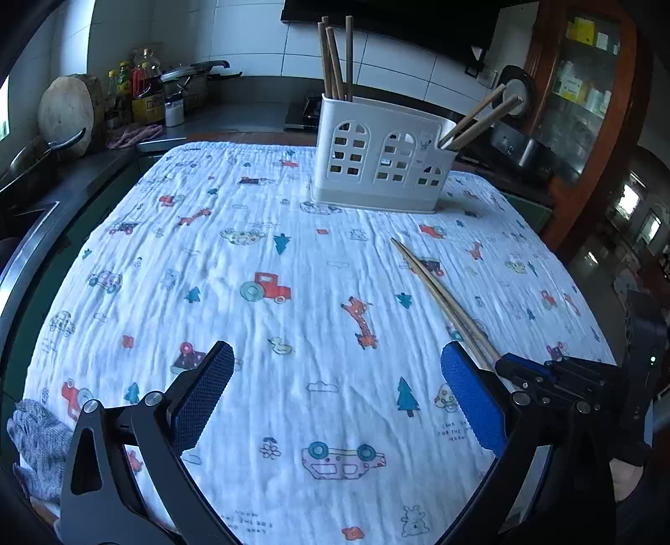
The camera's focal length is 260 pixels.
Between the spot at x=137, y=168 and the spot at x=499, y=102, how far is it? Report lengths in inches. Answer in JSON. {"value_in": 56.1}
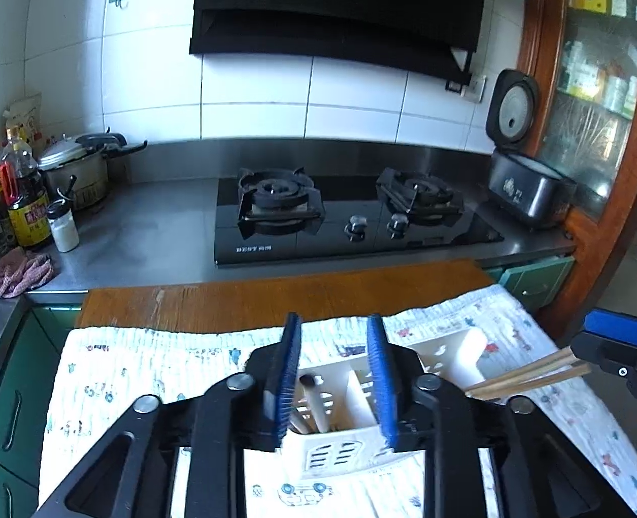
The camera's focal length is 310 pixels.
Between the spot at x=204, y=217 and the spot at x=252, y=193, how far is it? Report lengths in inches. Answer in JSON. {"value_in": 5.2}
